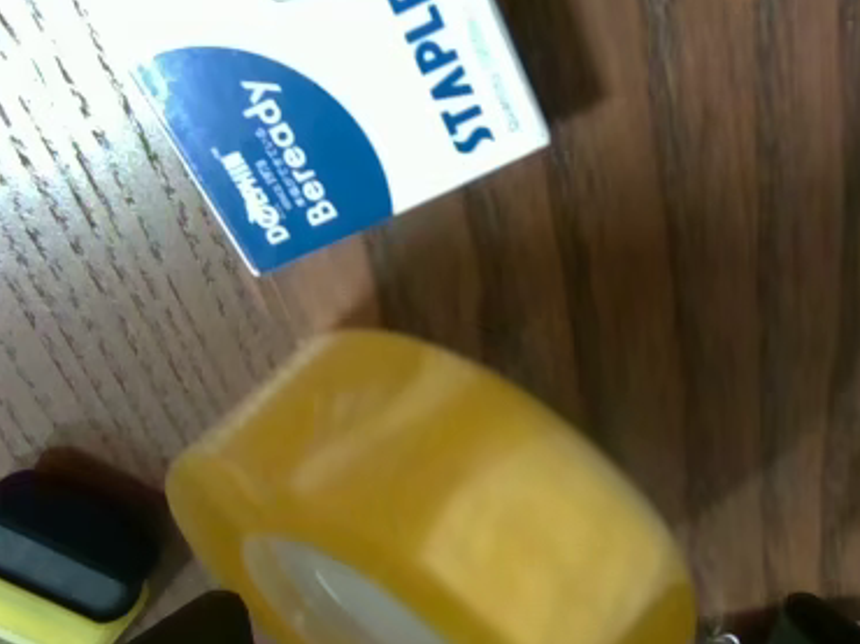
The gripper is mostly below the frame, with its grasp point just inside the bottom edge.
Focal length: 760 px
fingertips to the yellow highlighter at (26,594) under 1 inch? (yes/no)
No.
